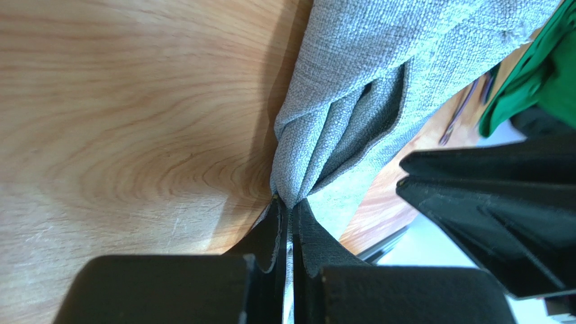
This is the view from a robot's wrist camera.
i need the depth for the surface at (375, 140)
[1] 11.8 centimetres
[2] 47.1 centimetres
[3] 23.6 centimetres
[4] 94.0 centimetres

[1]

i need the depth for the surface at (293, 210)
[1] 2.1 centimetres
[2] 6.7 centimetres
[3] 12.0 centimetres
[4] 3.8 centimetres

[3]

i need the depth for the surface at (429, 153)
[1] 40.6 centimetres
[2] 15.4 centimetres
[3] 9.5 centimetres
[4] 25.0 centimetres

[2]

